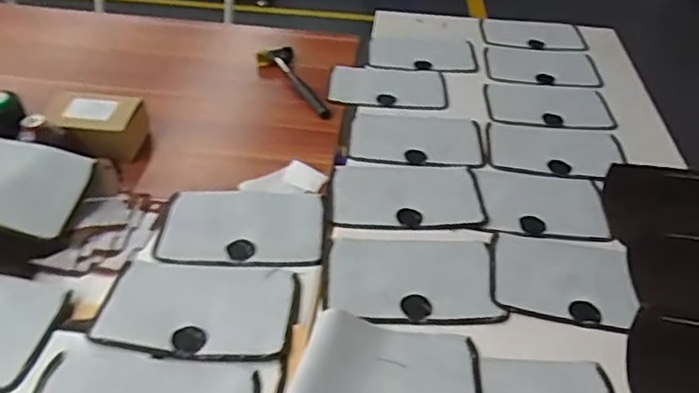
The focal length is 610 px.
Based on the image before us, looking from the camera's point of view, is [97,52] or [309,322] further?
[97,52]

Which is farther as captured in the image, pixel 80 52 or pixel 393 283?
pixel 80 52

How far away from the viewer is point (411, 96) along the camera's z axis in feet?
3.485

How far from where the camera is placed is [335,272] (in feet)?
2.436

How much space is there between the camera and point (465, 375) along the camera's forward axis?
64.5cm

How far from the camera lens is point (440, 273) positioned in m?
0.758

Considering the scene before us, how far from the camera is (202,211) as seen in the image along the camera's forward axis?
0.814 metres

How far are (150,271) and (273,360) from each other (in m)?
0.204

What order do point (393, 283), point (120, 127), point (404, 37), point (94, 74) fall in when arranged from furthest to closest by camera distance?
point (404, 37) > point (94, 74) > point (120, 127) > point (393, 283)

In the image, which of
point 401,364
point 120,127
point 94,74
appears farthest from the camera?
point 94,74

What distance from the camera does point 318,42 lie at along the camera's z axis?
1196 millimetres

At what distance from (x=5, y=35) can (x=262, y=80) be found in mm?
532

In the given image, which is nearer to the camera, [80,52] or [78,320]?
[78,320]

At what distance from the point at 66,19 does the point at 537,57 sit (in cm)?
93.3

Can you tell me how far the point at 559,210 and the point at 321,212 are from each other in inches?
13.28

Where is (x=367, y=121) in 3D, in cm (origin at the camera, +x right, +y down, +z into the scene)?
(3.0, -12.5, 101.0)

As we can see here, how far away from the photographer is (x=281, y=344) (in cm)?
66.2

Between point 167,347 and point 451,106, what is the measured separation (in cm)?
62.3

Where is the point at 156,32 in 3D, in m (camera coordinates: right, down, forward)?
(-0.376, -0.320, 1.178)

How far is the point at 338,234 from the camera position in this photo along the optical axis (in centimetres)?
80.0

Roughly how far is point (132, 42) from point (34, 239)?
1.917 ft

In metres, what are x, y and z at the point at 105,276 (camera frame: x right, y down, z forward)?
(-0.294, 0.097, 0.735)

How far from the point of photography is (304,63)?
115.0cm
